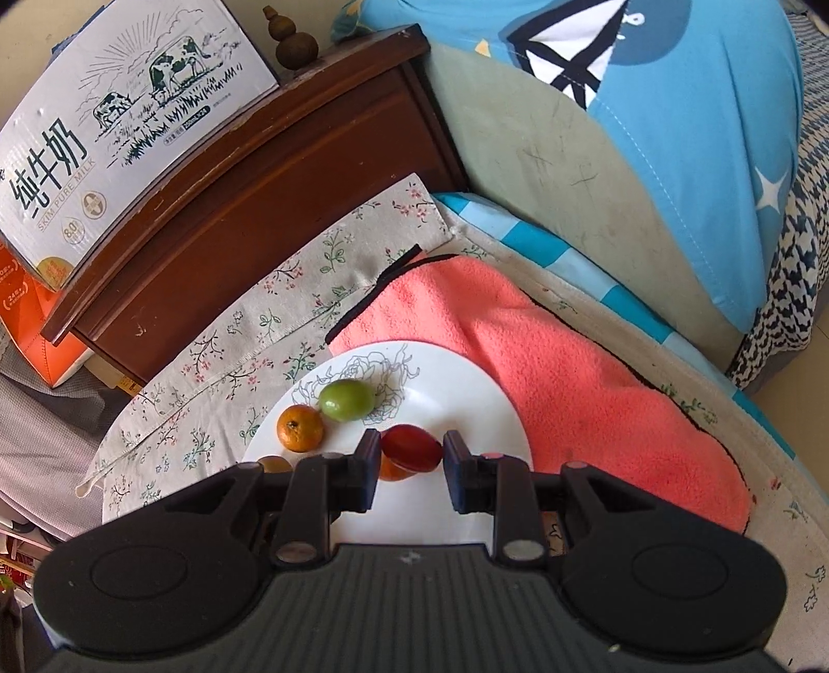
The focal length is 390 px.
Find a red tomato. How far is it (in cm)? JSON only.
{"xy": [410, 447], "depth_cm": 13.8}
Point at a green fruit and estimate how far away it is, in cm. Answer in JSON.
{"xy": [346, 398], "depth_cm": 22.6}
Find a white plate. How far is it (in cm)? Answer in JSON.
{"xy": [433, 389], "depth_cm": 22.1}
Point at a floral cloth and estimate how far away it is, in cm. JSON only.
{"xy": [194, 421], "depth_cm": 34.0}
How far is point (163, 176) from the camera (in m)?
0.279
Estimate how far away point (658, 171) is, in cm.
13.8
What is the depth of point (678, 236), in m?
0.151
